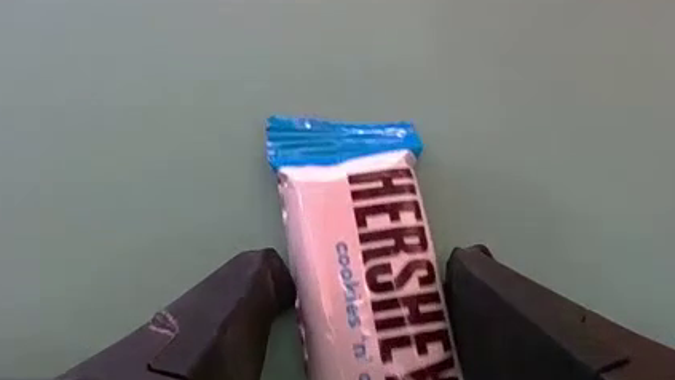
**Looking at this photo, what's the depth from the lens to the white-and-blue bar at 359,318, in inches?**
4.0 inches.

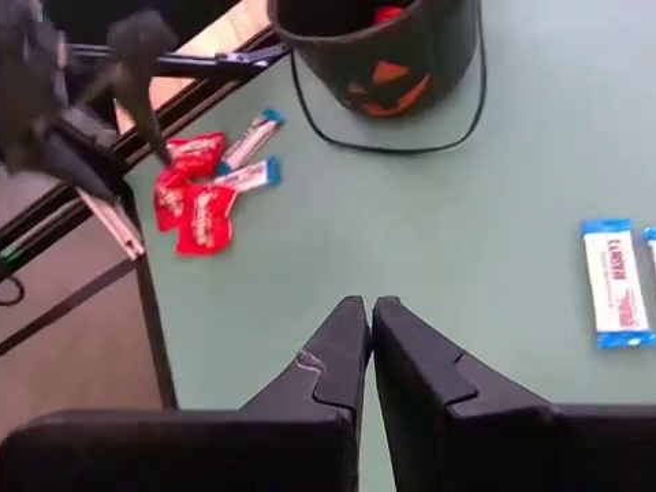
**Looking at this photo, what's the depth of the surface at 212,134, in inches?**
21.1 inches.

